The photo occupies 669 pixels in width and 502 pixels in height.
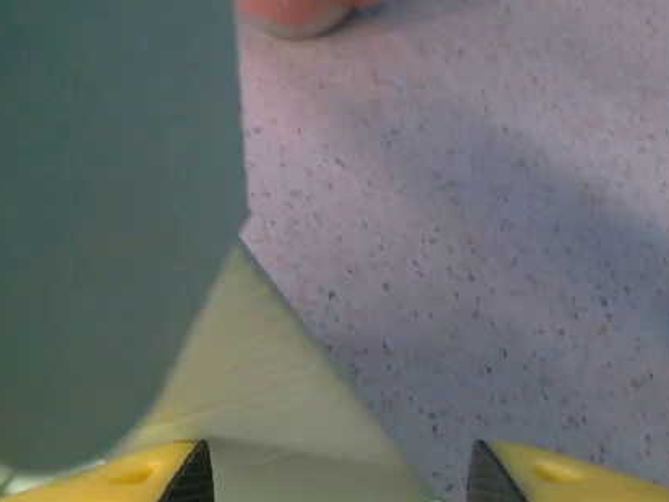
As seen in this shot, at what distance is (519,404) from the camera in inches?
10.23

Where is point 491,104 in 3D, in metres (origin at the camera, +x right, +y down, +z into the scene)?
(0.093, -0.087, 0.375)

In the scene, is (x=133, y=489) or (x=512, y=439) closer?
(x=133, y=489)

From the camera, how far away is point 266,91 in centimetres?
41.7

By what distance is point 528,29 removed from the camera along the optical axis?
415 millimetres

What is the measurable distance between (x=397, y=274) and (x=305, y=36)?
21.5cm

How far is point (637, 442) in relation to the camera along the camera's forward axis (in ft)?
0.798

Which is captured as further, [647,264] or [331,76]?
[331,76]

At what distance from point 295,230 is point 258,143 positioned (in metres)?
0.078

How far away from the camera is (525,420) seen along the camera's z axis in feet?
0.837

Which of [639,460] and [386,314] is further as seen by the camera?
[386,314]

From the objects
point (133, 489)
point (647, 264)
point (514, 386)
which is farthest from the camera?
point (647, 264)

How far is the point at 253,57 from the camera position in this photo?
44.4cm

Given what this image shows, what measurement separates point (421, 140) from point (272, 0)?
140 millimetres

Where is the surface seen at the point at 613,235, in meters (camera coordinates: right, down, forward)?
(0.134, -0.007, 0.304)

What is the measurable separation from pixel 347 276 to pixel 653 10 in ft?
0.918

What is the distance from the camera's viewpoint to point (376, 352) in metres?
0.285

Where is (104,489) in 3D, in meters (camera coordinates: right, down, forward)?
(-0.027, 0.028, 0.075)

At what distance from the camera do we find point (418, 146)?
36.2 cm

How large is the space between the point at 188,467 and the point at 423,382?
20.0 cm

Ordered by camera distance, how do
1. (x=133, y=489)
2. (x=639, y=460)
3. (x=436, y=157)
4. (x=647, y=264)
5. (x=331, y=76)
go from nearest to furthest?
1. (x=133, y=489)
2. (x=639, y=460)
3. (x=647, y=264)
4. (x=436, y=157)
5. (x=331, y=76)

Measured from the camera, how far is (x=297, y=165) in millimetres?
368

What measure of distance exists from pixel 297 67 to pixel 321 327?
0.209 meters
